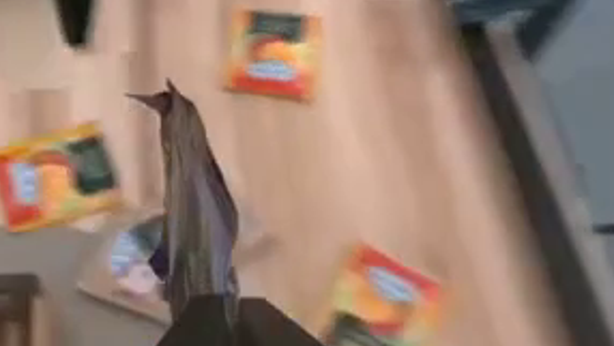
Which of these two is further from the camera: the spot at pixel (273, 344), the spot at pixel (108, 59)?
The spot at pixel (108, 59)
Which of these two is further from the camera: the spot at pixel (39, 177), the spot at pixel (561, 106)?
The spot at pixel (561, 106)
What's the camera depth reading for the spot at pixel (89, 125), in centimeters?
Approximately 46.0 centimetres
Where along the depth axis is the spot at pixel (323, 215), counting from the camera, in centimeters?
Approximately 46.3 centimetres
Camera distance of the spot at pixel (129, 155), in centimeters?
Approximately 45.5 centimetres
